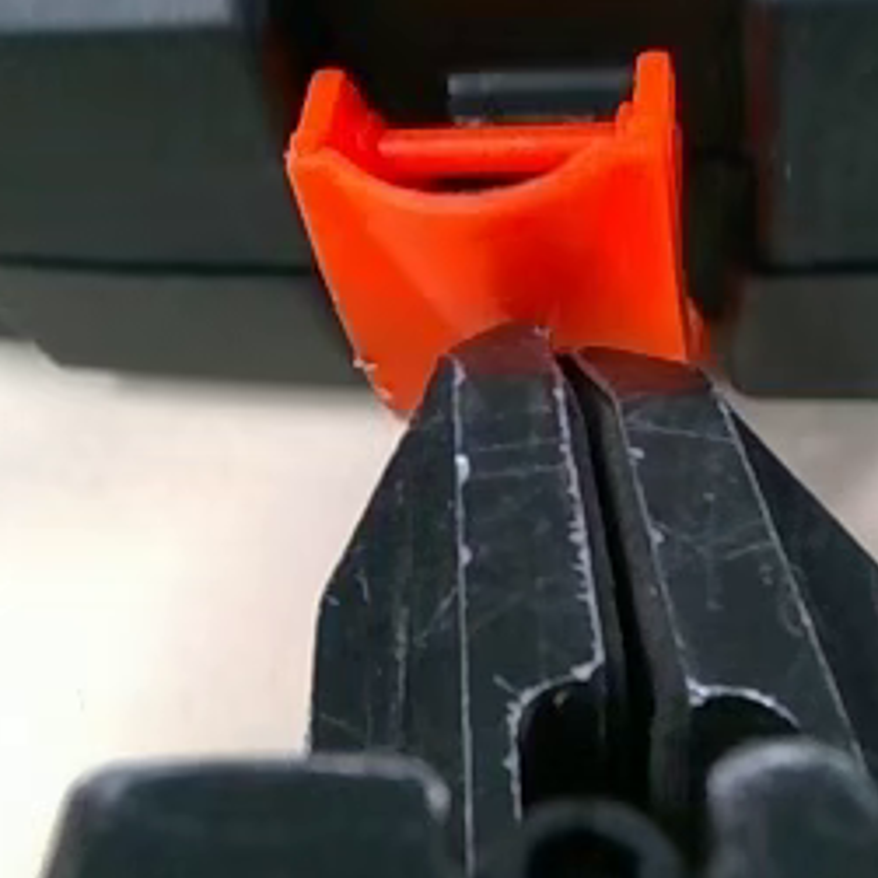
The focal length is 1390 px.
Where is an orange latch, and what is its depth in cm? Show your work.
Pixel: (487, 208)
Opposite edges: (312, 248), (680, 202)
Span in pixels = sqrt((680 - 312)**2 + (248 - 202)**2) = 371 px
True span ~ 3.0 cm
Distance from the camera = focal length * true span / span in pixels = 1390 * 3.0 / 371 = 11.2 cm
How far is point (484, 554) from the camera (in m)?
0.071
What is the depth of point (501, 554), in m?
0.071
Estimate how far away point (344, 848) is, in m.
0.057
